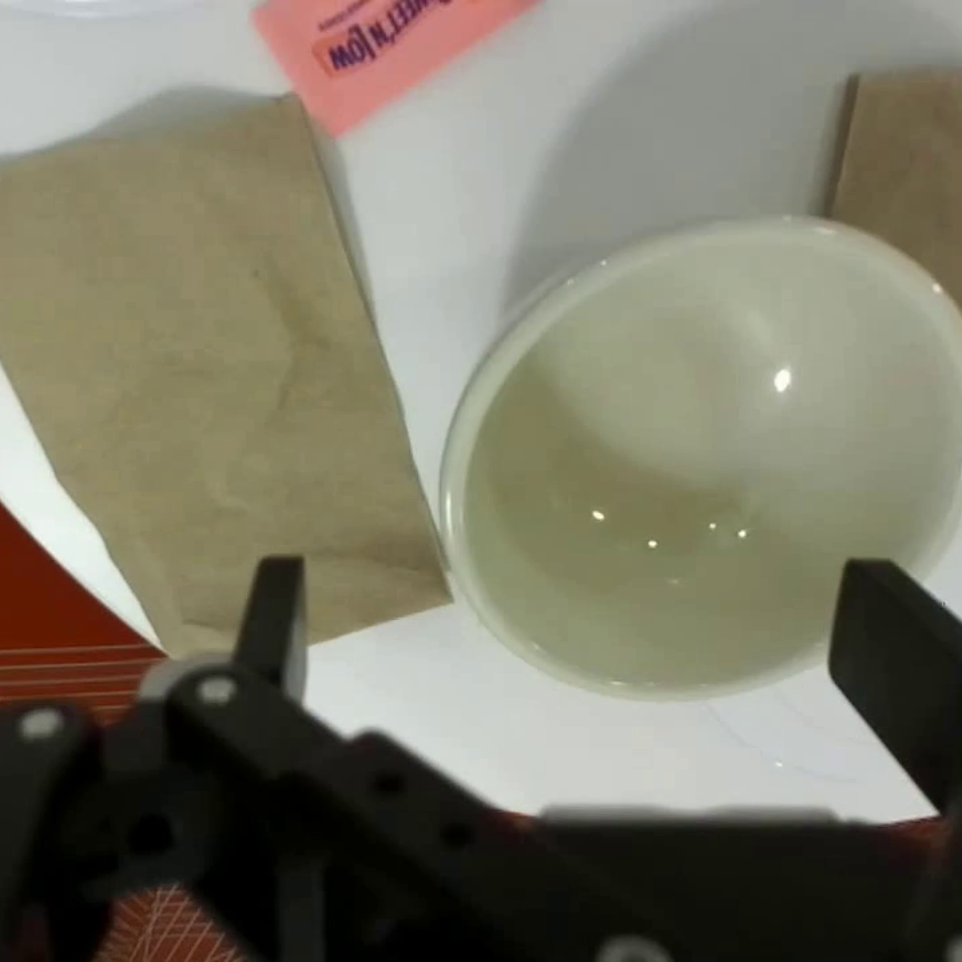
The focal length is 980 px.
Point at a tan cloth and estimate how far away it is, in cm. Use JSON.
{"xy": [146, 251], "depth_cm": 25.9}
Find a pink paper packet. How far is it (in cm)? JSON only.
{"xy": [354, 48], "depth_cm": 23.5}
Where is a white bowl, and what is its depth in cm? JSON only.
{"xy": [716, 436], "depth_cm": 29.8}
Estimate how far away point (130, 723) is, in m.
0.12
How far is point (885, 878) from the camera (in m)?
0.09
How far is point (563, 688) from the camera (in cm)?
35.3
